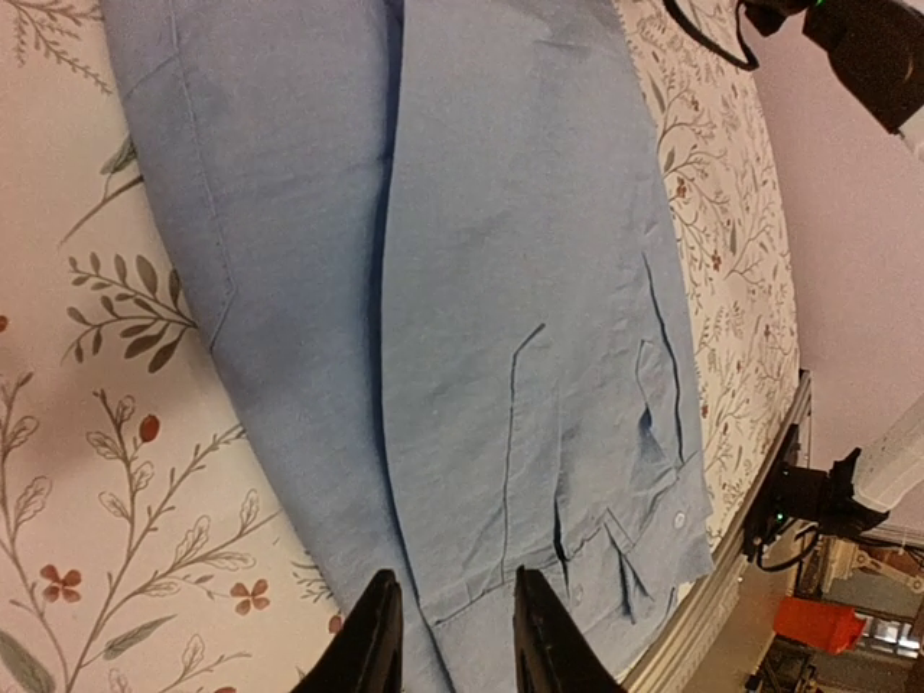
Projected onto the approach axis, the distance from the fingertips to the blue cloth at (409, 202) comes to 3.8 inches.
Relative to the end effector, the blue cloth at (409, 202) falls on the left.
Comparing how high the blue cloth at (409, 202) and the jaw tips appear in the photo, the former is higher.
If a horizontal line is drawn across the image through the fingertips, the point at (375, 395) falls above it.
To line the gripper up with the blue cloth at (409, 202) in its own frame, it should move 0.6 inches left and 2.4 inches up.
